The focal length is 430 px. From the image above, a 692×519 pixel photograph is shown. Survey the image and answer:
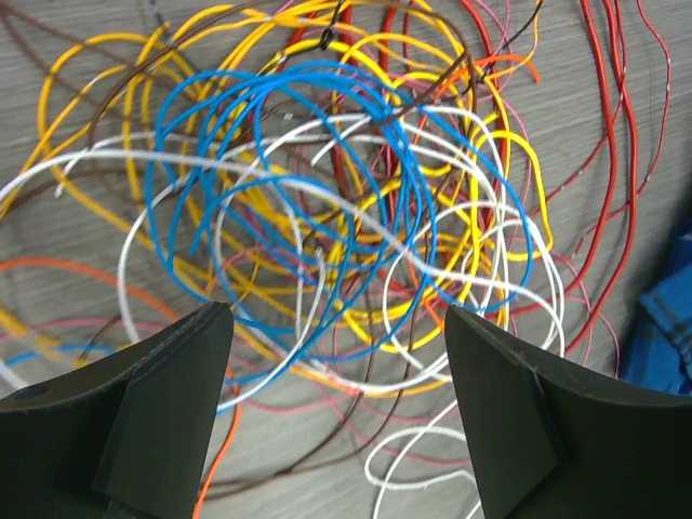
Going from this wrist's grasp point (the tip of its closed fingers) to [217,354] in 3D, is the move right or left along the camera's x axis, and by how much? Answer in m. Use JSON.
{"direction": "left", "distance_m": 0.037}

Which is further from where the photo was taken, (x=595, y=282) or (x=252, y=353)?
(x=595, y=282)

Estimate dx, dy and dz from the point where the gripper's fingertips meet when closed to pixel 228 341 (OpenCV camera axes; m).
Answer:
(-0.037, 0.009, -0.004)

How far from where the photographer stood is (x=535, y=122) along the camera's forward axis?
0.747 ft

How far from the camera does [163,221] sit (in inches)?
6.51

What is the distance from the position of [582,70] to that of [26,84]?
261 mm

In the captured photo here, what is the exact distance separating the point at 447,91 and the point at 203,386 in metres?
0.164

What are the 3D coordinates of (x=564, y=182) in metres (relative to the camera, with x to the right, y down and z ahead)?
(0.124, -0.045, 0.240)

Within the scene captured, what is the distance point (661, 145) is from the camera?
262mm

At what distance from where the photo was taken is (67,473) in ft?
0.200

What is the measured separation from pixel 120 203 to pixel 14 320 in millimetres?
58

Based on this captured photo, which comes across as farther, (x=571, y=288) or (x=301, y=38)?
(x=571, y=288)

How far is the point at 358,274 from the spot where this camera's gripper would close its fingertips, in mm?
46

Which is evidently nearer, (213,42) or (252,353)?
(213,42)

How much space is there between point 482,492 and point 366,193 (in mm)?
124

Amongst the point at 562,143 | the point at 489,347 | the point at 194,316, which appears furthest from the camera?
the point at 562,143

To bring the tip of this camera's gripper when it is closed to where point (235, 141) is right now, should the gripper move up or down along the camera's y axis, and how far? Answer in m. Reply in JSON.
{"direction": "up", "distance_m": 0.064}

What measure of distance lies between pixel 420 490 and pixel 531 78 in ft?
0.770

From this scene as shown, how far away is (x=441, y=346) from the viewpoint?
0.740 feet

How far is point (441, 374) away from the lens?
0.214m

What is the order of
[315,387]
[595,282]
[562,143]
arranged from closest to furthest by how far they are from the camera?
[315,387] < [562,143] < [595,282]

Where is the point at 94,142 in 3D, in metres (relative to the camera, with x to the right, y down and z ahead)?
(-0.092, -0.044, 0.154)

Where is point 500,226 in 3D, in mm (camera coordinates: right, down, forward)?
(71, -16, 196)

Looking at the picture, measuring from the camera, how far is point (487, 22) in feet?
0.677

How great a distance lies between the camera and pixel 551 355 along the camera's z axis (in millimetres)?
96

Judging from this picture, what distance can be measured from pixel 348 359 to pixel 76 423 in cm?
14.7

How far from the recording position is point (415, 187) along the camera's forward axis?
0.564ft
